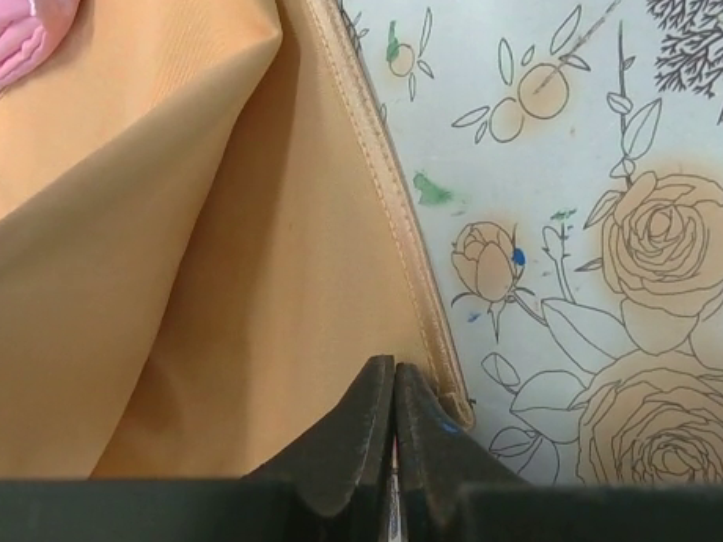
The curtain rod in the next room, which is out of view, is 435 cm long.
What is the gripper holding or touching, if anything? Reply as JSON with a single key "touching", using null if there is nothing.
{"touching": "corner of the orange fabric"}
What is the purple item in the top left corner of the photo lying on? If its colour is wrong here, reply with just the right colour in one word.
Pink
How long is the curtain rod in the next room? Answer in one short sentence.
The curtain rod is 435 cm long.
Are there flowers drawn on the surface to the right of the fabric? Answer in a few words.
Yes, there are flowers.
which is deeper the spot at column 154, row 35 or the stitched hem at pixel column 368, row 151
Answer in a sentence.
The spot at column 154, row 35 is the more distant one.
